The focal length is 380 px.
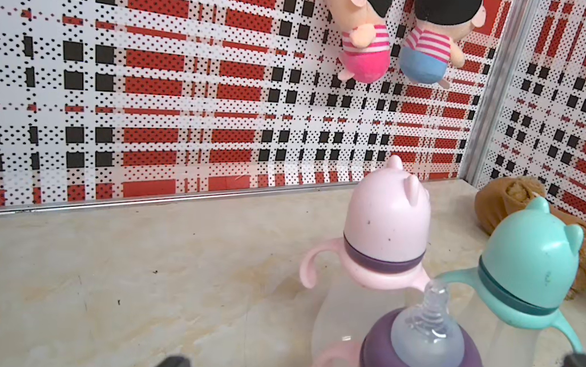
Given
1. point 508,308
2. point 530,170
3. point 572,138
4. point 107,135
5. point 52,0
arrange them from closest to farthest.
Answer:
point 508,308
point 52,0
point 107,135
point 572,138
point 530,170

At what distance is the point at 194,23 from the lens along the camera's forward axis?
542mm

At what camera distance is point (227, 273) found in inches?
18.26

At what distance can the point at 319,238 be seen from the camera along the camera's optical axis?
54.7cm

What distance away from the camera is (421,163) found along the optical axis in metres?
0.831

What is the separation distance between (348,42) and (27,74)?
38.2 cm

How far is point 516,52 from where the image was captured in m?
0.753

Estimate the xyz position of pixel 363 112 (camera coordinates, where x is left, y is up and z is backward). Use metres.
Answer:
(-0.139, 0.127, -0.725)

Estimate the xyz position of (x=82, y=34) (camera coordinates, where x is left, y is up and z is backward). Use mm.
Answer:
(239, 166, -504)

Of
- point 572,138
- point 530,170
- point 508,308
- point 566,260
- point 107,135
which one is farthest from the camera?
point 530,170

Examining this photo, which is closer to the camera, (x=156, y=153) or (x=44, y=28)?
(x=44, y=28)

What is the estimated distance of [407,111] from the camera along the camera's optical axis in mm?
760

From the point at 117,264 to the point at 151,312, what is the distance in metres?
0.080

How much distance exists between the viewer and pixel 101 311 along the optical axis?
400 millimetres

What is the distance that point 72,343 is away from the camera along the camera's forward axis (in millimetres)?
369

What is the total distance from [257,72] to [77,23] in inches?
8.79

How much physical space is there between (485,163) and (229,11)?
64.9cm

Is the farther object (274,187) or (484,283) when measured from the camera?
(274,187)

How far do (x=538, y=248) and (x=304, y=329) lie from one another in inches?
9.32

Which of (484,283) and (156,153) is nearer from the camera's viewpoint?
(484,283)

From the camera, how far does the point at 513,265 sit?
271mm

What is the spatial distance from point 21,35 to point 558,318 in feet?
1.956

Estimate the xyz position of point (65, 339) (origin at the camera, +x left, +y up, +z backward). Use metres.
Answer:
(0.179, -0.118, -0.371)
